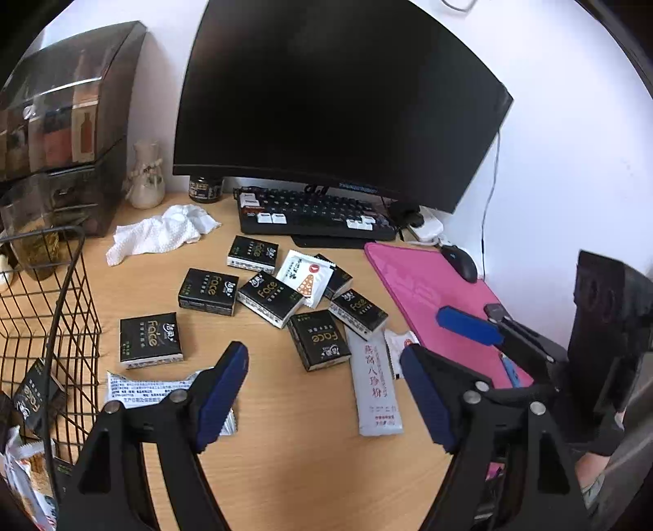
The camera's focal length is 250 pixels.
Operator: Tell me whether pixel (320,420) is closer to the camera than the white sachet seen at (304,278).
Robot: yes
Operator: Measure how far pixel (143,184) and the white sachet seen at (304,278) are from each other.
Robot: 30.9 centimetres
Operator: How far does pixel (219,477) lie from the point of view of this shot?
Robot: 13.8 centimetres
